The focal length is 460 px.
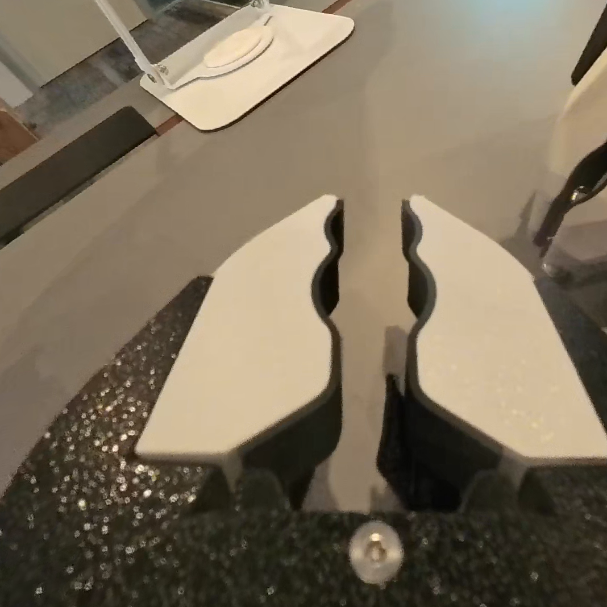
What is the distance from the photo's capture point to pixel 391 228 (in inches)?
8.95

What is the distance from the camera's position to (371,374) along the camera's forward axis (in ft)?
0.623

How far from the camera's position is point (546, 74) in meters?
0.236

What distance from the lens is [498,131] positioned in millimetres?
229

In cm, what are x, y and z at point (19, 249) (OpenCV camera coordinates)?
(-21.2, -4.6, 38.8)

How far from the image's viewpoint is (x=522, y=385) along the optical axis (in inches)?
2.80

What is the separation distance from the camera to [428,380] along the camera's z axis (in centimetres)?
7.4

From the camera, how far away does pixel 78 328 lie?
0.296 m

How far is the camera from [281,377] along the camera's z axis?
0.256 ft

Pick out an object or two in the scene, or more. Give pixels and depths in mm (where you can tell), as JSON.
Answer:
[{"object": "black strip", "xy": [3, 214], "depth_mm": 445}, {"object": "grey table", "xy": [298, 150], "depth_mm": 304}, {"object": "bolt", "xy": [554, 267]}]

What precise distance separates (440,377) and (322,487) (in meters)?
0.115

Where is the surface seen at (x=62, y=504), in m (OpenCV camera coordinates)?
(-0.029, 0.024, 0.067)
